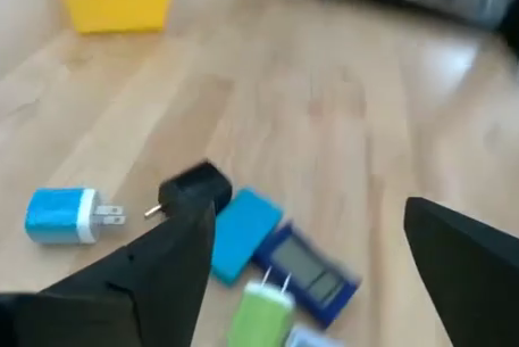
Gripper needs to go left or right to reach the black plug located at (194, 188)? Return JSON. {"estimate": "left"}
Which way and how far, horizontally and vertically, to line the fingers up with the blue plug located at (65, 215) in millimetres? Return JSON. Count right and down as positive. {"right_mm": -133, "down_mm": 56}
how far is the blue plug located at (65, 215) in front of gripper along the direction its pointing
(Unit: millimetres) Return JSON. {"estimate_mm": 90}
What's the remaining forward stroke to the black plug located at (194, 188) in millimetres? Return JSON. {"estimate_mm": 122}
